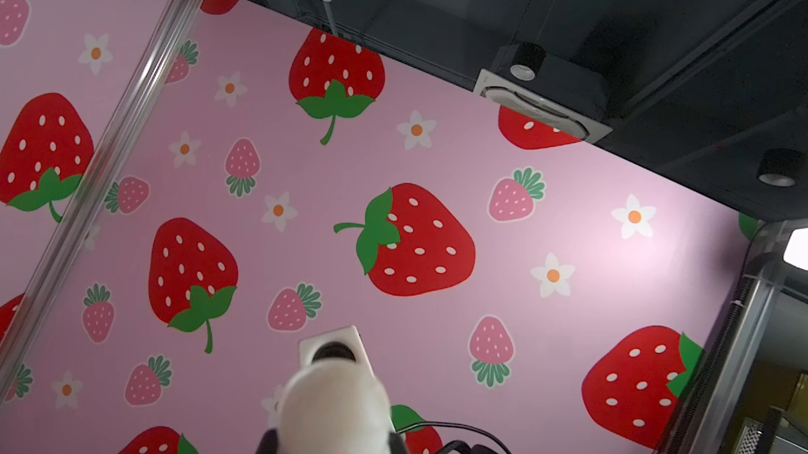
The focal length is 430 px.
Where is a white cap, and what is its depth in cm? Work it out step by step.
Pixel: (335, 426)
Edge pixels: (278, 441), (388, 444)
Span in the image = sqrt((388 - 278)^2 + (444 - 441)^2) = 110 px
True span: about 1.8 cm
Distance = focal length * true span / span in the image = 430 * 1.8 / 110 = 7.0 cm
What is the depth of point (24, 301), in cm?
74.9
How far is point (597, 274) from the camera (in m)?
0.63
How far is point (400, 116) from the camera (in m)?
0.71
